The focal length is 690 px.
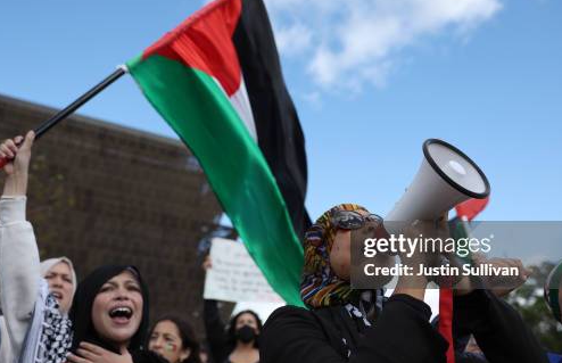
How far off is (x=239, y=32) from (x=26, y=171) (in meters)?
2.83

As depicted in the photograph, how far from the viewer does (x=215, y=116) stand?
5.00 meters

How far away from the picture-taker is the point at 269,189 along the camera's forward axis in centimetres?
509

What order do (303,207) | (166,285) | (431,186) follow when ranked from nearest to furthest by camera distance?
(431,186)
(303,207)
(166,285)

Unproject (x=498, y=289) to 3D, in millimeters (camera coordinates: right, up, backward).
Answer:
(561, -278, -1777)

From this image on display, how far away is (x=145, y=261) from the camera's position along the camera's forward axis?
2249 centimetres

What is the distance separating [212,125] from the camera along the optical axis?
4.99 metres

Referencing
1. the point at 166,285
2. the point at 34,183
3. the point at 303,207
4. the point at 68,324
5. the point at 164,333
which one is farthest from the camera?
the point at 166,285

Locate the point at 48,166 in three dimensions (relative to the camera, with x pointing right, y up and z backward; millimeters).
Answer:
(-7224, 460, -21572)

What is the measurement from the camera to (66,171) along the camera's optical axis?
22.1 metres

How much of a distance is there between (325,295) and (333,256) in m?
0.11

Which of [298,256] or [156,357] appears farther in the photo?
[298,256]

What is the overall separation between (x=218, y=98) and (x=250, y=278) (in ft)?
8.57

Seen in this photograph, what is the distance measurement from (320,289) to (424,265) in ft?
1.44

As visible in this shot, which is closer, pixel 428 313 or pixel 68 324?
pixel 428 313

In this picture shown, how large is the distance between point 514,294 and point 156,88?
307 cm

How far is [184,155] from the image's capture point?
24252 millimetres

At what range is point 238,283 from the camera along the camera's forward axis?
6.98 metres

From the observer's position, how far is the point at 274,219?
16.7 ft

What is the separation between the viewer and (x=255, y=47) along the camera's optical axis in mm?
5606

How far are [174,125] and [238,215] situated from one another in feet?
2.57

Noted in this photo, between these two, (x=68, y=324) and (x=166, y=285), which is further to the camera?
(x=166, y=285)

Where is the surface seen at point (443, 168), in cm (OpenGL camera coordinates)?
(38, 3, -163)
